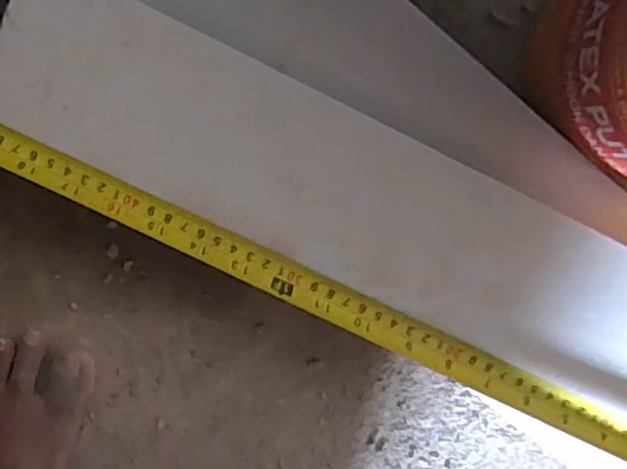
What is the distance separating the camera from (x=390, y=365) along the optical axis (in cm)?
44.1

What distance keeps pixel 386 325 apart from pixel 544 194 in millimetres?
132

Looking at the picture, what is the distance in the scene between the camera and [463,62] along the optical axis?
0.373m

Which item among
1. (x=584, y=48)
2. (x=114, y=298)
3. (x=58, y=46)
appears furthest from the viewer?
(x=114, y=298)

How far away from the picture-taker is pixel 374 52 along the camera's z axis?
368mm

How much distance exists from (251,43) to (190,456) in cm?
27.7

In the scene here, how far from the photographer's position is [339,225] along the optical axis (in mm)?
355

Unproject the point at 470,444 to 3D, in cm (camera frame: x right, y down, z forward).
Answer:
(10.4, 14.6, 46.0)

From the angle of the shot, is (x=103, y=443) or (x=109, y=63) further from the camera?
(x=103, y=443)

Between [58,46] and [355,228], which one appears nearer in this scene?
[58,46]

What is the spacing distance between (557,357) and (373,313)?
4.46 inches

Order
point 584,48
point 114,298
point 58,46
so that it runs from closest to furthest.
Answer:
point 58,46, point 584,48, point 114,298

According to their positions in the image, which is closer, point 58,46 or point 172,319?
point 58,46

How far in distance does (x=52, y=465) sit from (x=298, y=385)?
0.170m

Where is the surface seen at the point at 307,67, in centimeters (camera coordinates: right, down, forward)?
(-0.6, -9.7, 36.5)

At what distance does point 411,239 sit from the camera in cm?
36.2

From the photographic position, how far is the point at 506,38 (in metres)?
0.410

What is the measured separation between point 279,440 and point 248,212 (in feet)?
0.590

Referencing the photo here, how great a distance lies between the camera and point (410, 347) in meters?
0.363

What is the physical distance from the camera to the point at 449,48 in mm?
370

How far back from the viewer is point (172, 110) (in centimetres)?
32.4

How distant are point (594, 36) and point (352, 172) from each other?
138mm

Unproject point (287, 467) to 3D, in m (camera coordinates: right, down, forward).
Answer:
(-0.021, 0.163, 0.438)
